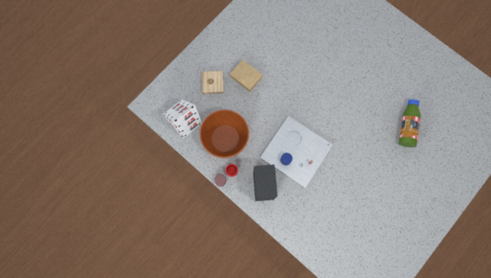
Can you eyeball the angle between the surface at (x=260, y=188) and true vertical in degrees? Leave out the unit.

90

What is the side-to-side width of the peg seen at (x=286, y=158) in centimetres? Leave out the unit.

3

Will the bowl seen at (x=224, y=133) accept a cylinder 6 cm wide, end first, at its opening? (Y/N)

Y

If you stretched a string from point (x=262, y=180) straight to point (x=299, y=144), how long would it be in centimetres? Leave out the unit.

20

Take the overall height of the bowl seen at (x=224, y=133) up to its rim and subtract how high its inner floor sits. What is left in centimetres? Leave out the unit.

6

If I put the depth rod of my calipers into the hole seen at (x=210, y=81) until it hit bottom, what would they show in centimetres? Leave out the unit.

1

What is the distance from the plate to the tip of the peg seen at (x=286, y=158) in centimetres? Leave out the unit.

3

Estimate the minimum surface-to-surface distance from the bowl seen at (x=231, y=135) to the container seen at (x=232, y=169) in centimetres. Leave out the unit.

2

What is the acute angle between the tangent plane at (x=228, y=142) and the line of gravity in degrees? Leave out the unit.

90

